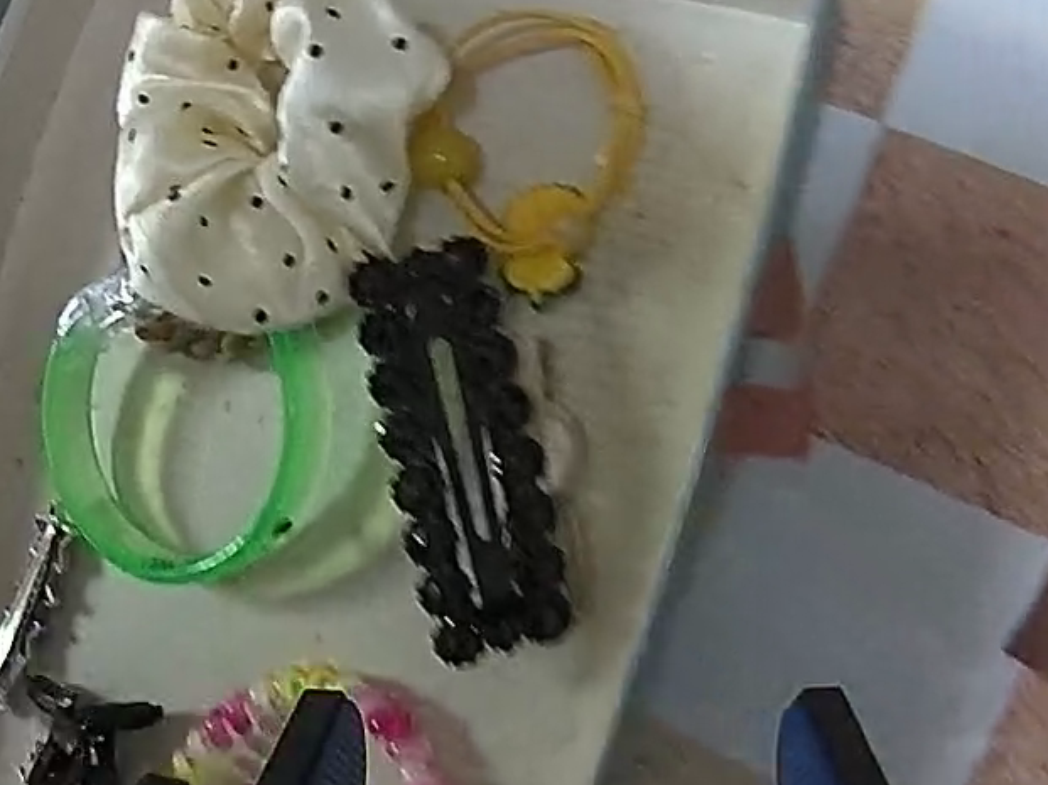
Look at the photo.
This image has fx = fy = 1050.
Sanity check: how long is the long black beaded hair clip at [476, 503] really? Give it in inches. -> 3.0in end to end.
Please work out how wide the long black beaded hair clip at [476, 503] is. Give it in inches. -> It measures about 1.1in.
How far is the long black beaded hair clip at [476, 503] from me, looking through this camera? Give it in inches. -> It's roughly 7.6in from the lens.
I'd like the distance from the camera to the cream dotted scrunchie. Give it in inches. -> It's roughly 7.1in from the lens.
